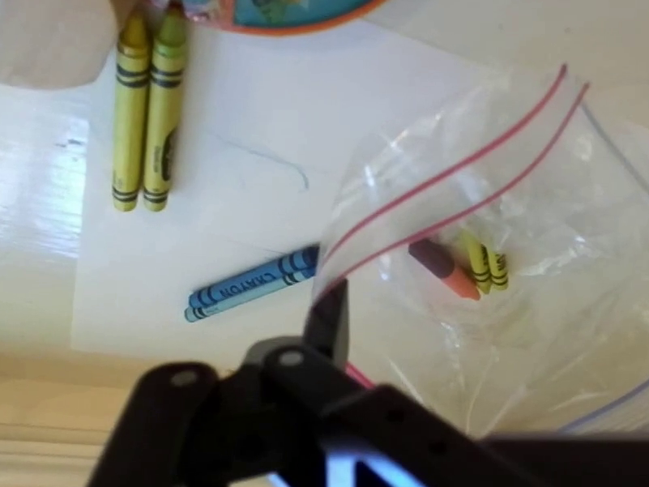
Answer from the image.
Between the spot at pixel x=646, y=168 and the tan block at x=49, y=33, which is further from where the shot was taken?
A. the spot at pixel x=646, y=168
B. the tan block at x=49, y=33
A
How far off is the spot at pixel x=398, y=476 from whoever took this picture?
A. 8.0 centimetres
B. 4.2 centimetres
C. 28.9 centimetres
D. 15.2 centimetres
A
distance the tan block at x=49, y=33 and the spot at pixel x=646, y=168
A. 71.3 centimetres
B. 19.2 centimetres
C. 37.0 centimetres
B
Estimate depth: the spot at pixel x=153, y=32.
A. 10.3 centimetres
B. 4.0 centimetres
C. 16.4 centimetres
D. 6.4 centimetres
C
What's the length of the vector from the spot at pixel x=370, y=62 to the spot at pixel x=394, y=399?
A. 11.0 centimetres
B. 6.9 centimetres
C. 4.3 centimetres
A
depth check: the spot at pixel x=583, y=210 vs the spot at pixel x=370, y=62, which is farther
A. the spot at pixel x=370, y=62
B. the spot at pixel x=583, y=210
B
